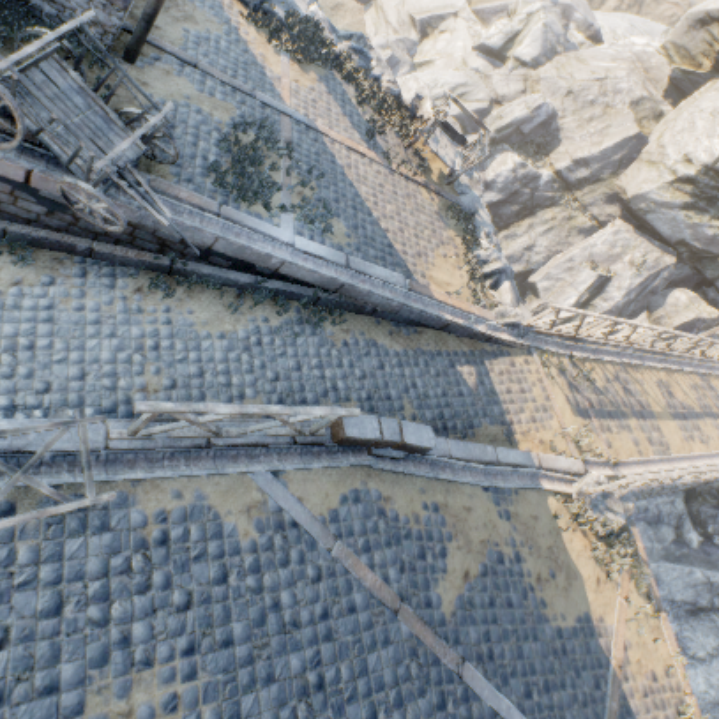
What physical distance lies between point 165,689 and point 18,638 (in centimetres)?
172

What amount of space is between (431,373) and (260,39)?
955cm

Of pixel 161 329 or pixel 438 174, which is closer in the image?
pixel 161 329

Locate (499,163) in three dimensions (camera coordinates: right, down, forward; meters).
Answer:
(8.35, -11.89, 32.84)

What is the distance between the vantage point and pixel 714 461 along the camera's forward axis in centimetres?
1900

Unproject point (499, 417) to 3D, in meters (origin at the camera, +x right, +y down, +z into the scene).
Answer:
(3.23, 1.25, 13.60)

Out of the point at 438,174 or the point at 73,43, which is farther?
the point at 438,174

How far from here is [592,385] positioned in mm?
15869

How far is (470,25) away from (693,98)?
14.9 meters

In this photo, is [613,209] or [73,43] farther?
[613,209]

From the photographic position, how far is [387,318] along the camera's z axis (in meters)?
13.2

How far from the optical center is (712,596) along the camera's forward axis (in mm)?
24533

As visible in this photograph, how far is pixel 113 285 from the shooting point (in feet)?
33.9

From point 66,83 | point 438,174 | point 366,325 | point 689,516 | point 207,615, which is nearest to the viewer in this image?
point 207,615

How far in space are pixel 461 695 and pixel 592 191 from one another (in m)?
29.9

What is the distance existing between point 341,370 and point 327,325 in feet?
3.42

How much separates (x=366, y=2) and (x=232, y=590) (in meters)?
41.9

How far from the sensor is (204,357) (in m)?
10.6

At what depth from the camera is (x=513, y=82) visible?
34.3 m

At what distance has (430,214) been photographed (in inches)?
593

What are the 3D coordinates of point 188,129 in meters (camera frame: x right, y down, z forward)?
(-3.43, -4.61, 10.65)

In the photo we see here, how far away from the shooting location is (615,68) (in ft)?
112

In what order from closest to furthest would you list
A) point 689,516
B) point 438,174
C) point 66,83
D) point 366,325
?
point 66,83, point 366,325, point 438,174, point 689,516
